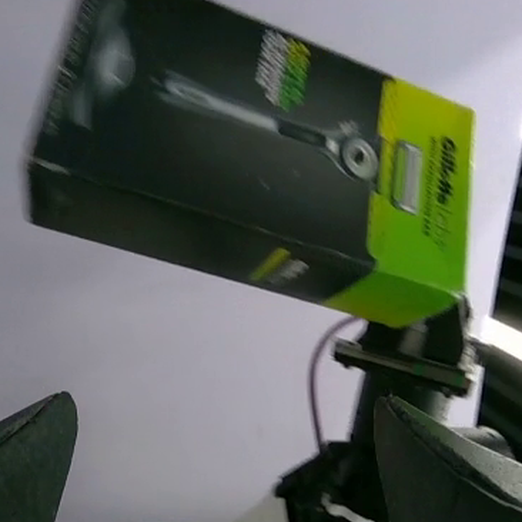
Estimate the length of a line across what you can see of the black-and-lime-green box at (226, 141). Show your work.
True size ≈ 17.7 cm
Opposite edges: (49, 90), (467, 210)
Apparent size = √((467 − 49)² + (210 − 90)²) = 435 px
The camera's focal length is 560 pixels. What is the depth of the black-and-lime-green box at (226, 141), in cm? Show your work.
Depth = focal length × true size ÷ apparent size = 560 × 17.7 ÷ 435 = 22.8 cm
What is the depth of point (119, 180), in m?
0.195
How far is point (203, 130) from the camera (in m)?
0.209
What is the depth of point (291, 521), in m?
0.447
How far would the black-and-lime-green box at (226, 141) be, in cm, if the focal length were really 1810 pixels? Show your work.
Depth = focal length × true size ÷ apparent size = 1810 × 17.7 ÷ 435 = 73.6 cm
